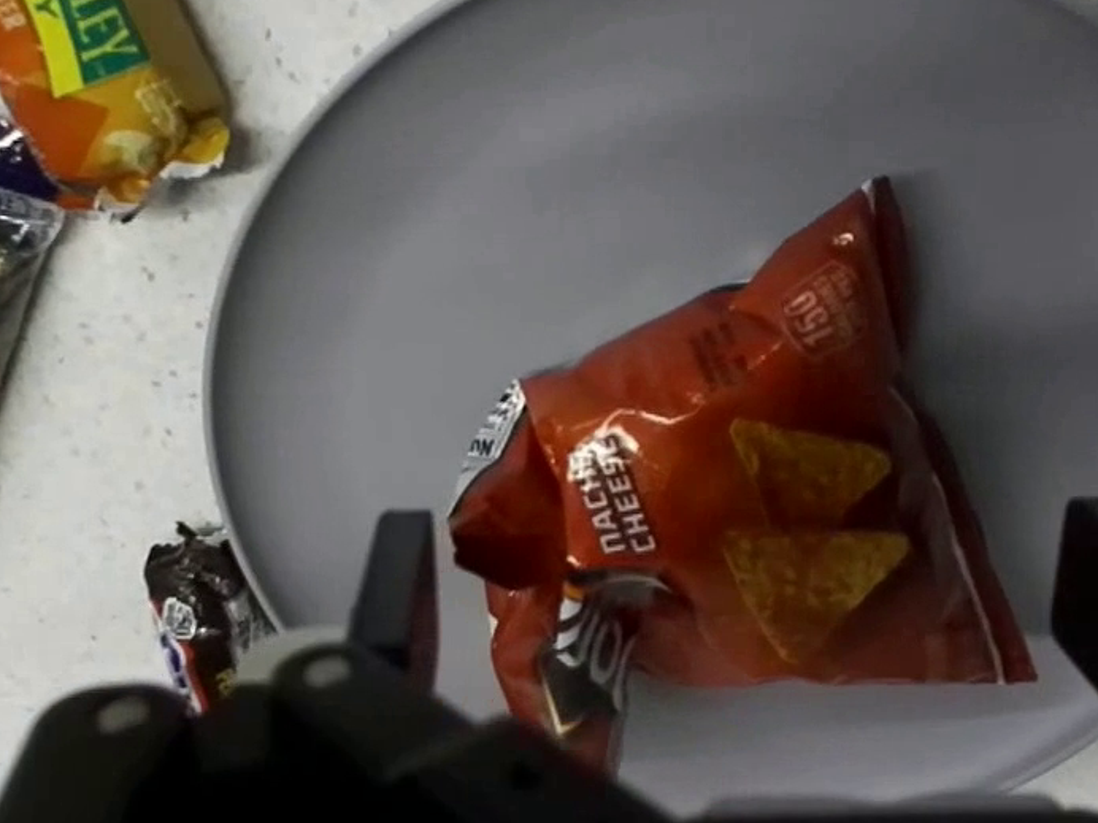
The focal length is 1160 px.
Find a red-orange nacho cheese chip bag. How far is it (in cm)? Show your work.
Position in the image: (713, 522)
Edges: (473, 571), (937, 434)
Apparent size = √((937 − 473)² + (571 − 434)²) = 484 px
Actual size ≈ 11.3 cm
Depth = focal length × actual size / apparent size = 1160 × 11.3 / 484 = 27.1 cm
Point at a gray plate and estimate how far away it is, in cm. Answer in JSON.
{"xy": [564, 160], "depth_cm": 27.0}
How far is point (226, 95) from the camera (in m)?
0.273
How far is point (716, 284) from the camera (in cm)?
28.1
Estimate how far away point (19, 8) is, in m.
0.243
